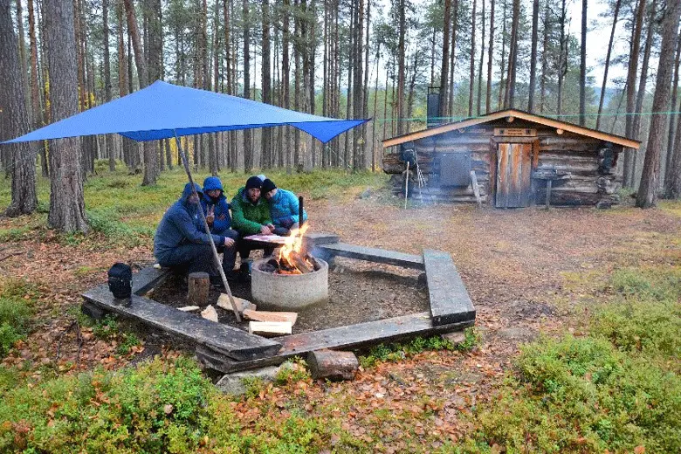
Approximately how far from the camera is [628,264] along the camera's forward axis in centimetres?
833

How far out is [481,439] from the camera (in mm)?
3387

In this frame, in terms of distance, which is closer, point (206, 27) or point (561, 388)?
point (561, 388)

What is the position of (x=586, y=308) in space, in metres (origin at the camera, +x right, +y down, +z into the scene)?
(3.33, 1.11, 6.07)

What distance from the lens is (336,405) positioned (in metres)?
3.73

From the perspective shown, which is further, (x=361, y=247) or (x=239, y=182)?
(x=239, y=182)

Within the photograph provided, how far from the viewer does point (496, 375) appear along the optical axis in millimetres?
4277

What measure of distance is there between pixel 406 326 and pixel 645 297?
3.87 meters

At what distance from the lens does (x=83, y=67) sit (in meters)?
21.8

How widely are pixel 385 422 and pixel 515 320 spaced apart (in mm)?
2896

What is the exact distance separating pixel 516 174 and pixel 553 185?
1.49 m

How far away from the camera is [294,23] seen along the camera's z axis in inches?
878

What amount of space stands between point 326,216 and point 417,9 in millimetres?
17007

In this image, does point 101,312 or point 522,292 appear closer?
point 101,312

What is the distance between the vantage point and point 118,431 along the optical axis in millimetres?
2969

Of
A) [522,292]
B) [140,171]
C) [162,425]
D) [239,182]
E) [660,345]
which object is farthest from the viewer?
[140,171]

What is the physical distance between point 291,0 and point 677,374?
74.7ft

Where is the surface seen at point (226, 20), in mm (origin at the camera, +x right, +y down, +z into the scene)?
(-5261, -9534, 20672)

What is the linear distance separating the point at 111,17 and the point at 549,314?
25186 mm

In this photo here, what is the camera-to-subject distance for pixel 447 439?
338cm

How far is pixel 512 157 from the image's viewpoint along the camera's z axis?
15938 mm

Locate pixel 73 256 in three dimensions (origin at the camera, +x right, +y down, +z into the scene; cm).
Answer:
(-477, 52, 801)

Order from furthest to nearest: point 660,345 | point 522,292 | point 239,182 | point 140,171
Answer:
point 140,171, point 239,182, point 522,292, point 660,345
